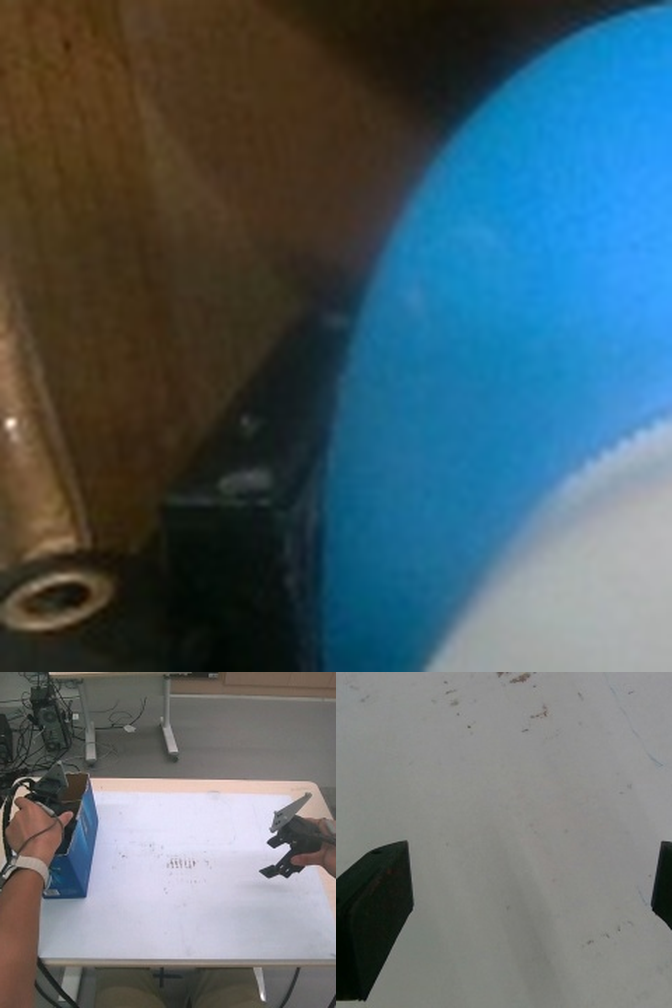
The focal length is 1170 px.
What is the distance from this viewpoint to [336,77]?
0.145 metres

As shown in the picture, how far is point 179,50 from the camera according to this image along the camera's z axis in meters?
0.109

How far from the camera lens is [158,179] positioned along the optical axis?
103 mm

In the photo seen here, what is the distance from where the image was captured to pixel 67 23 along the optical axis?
9.3 centimetres

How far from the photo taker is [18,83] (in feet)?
0.284

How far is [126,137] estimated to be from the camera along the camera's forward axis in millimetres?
99

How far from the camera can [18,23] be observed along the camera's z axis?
3.44 inches

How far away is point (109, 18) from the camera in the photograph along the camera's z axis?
0.099 m

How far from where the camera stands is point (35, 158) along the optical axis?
3.43 inches
